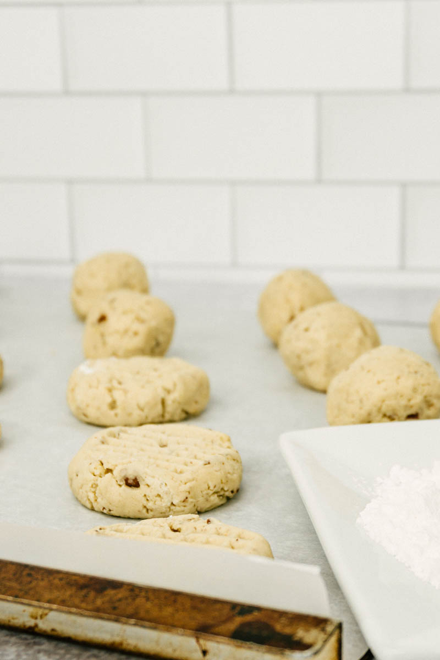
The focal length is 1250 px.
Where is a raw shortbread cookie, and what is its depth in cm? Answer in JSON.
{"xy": [190, 533], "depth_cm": 39.8}
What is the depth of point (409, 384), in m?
0.453
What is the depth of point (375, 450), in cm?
42.6
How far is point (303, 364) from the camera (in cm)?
50.6
